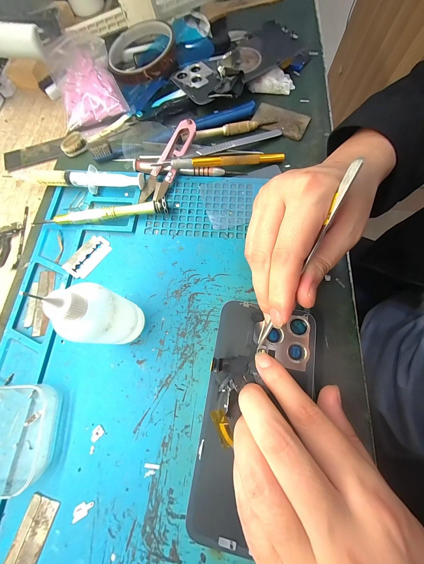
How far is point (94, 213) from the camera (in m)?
0.196
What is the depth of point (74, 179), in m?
0.203
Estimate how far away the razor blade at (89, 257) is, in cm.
19.5
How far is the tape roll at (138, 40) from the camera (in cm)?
25.3
